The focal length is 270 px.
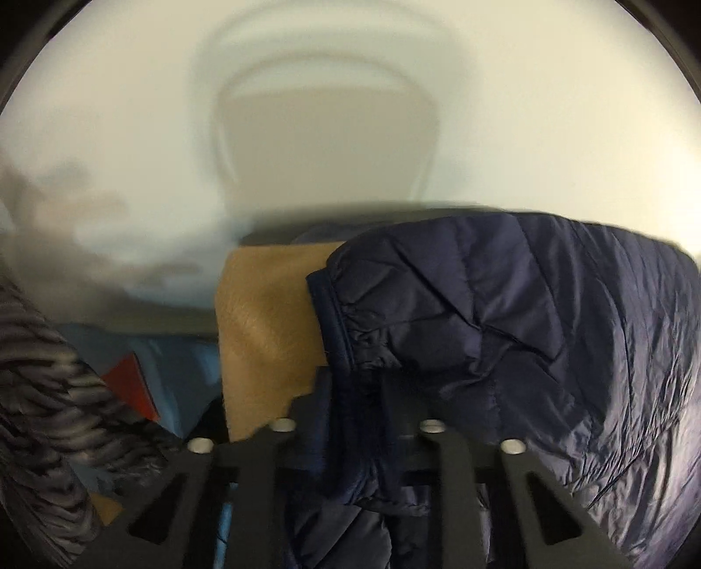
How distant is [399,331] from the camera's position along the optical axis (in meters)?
0.11

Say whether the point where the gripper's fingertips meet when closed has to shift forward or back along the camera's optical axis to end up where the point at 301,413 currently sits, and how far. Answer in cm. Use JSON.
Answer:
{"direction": "back", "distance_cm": 5.1}

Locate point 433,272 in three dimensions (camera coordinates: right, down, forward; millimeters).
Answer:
(36, -13, 120)

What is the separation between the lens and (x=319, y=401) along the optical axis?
84 mm

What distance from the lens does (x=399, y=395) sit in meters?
0.09

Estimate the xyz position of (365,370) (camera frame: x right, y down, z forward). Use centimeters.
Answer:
(0.4, 2.7, 10.4)

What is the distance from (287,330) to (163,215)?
0.16m

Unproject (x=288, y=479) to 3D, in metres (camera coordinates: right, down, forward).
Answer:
(-0.018, 0.049, 0.061)

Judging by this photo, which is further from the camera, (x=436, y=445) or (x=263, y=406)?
(x=263, y=406)

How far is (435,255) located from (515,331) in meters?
0.07

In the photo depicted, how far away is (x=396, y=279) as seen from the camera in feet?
0.37

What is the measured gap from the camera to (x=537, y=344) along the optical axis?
5.32 inches

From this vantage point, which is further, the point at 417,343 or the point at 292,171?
the point at 292,171

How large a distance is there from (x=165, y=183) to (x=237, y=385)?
0.15 meters

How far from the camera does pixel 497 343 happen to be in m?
0.13

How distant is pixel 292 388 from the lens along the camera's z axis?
4.38 inches

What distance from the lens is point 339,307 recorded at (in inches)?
4.19

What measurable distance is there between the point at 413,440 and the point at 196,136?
186mm

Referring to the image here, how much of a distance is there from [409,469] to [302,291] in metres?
0.09

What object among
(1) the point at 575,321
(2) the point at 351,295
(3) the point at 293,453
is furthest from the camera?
(1) the point at 575,321

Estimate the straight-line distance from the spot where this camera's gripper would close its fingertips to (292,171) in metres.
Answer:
0.13

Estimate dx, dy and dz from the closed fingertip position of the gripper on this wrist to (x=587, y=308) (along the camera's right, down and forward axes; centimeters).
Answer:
(17.0, -3.1, 1.5)

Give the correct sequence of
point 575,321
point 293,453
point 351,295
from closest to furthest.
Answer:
1. point 293,453
2. point 351,295
3. point 575,321

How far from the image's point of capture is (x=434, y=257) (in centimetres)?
12.3

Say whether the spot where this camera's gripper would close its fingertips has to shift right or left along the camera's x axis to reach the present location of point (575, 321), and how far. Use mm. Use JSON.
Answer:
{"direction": "right", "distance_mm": 154}

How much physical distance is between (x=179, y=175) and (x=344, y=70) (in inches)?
4.94

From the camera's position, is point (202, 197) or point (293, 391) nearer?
point (293, 391)
